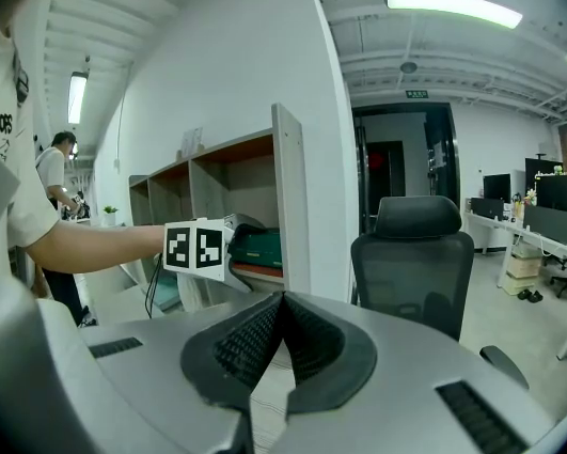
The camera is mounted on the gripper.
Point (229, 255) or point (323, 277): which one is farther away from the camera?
point (323, 277)
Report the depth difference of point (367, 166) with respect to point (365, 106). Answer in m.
0.921
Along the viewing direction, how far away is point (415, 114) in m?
2.335
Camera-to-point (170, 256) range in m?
0.195
